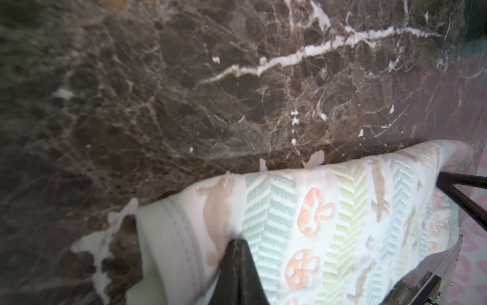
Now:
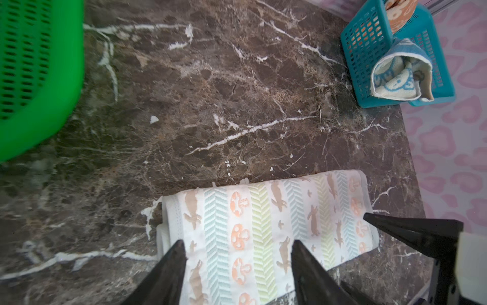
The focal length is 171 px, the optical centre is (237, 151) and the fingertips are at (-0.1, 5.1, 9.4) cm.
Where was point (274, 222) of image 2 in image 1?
[362, 239]
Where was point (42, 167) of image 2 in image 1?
out of view
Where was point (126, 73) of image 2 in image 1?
out of view
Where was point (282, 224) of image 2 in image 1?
[371, 240]
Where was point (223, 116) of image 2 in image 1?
out of view
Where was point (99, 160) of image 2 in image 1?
out of view
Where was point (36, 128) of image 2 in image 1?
out of view
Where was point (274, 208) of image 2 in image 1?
[372, 216]
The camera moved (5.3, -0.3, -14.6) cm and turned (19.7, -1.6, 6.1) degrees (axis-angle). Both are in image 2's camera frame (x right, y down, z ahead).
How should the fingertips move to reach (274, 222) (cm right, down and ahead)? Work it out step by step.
Match in image 1: (362, 239)
Lens distortion: small
Without the rotation = (362, 239) rotated by (-19.7, 1.6, -6.1) degrees = (422, 317)
Shift in x = 422 - 274 = 148 px
Pixels from centre = 422 - 237 = 185 px
Depth = (focal length × move right - pixels from centre × move ahead) / shift = (171 × 5.3 - 185 × (-14.6)) / 148 = (906.3 - (-2701)) / 148 = 3607.3 / 148 = 24.4 cm
Right of the camera ≈ 5.3 cm
Down from the camera ≈ 9.3 cm
Offset = (right, down, depth) - fingertips = (5.3, 9.3, 24.4) - (-0.1, 5.1, 9.4) = (5.4, 4.2, 15.0) cm
Between the fingers? no
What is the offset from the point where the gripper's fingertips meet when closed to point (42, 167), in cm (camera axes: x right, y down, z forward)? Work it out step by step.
Match in image 1: out of view, so can't triangulate
Depth ≈ 16.5 cm
Right of the camera ≈ -18.9 cm
Down from the camera ≈ 1.4 cm
Offset = (right, down, depth) - fingertips = (-18.9, 1.4, 16.5) - (-0.1, 5.1, 9.4) = (-18.8, -3.7, 7.1) cm
Between the fingers? no
